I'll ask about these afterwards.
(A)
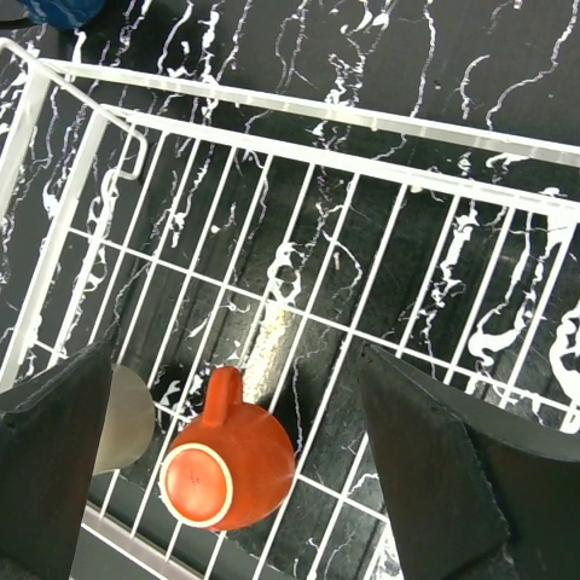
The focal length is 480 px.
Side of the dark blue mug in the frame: left.
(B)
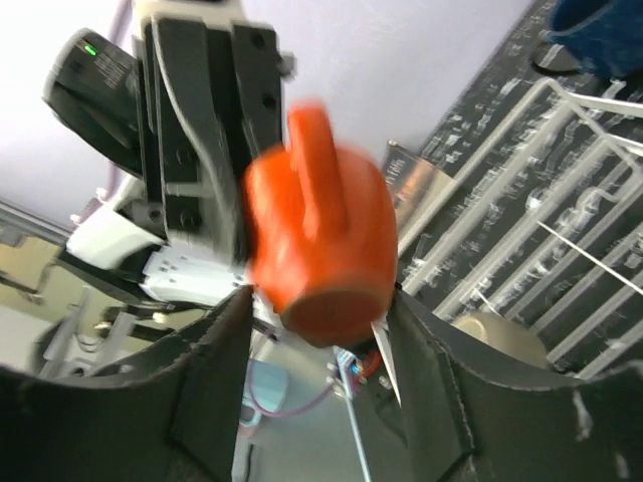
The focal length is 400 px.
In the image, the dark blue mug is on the right.
